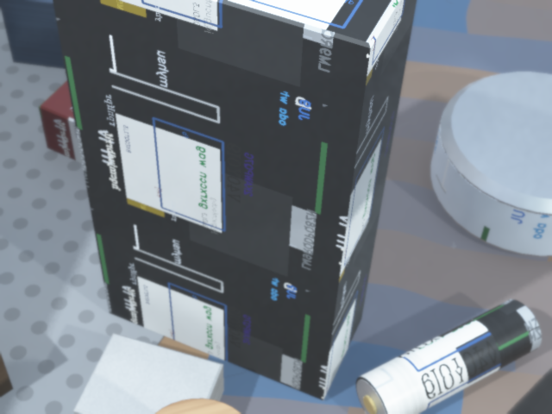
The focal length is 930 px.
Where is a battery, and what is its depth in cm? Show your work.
Position in the image: (450, 361)
Opposite edges: (363, 407), (536, 319)
Size in the image = √((536 − 363)² + (407 − 319)²) = 194 px
Physical size ≈ 7.3 cm
Depth = focal length × physical size / size in the image = 930 × 7.3 / 194 = 35.0 cm
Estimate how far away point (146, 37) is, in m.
0.249
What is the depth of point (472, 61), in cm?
47.5
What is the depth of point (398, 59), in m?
0.257
